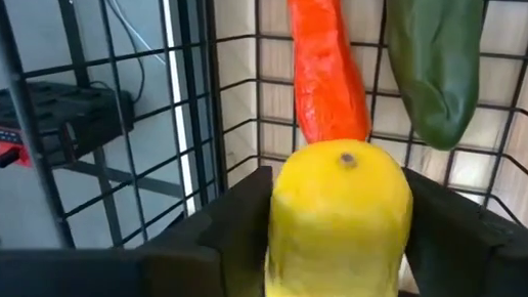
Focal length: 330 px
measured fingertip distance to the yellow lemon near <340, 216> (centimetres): 3.5
